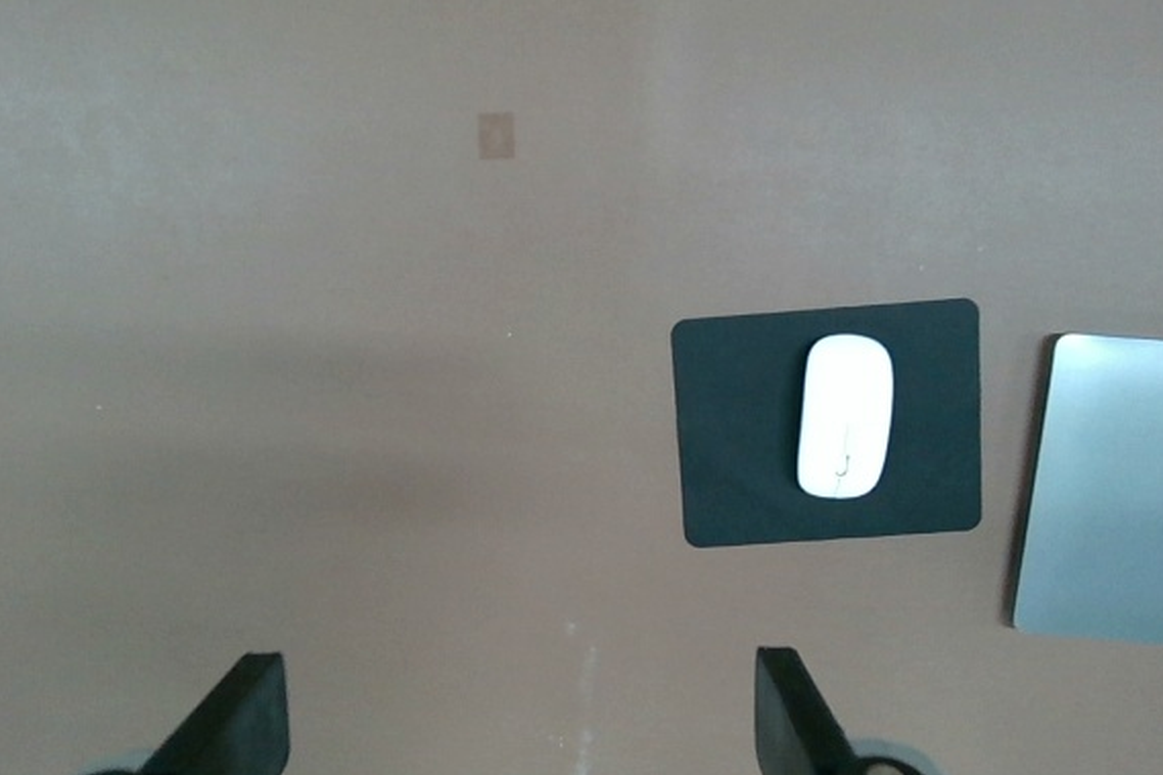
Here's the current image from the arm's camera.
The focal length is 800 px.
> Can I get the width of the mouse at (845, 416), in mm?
Somewhere near 60 millimeters.
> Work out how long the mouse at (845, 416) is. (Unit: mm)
I make the mouse at (845, 416) about 112 millimeters.
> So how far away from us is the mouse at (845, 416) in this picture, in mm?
I'd estimate 528 millimeters.
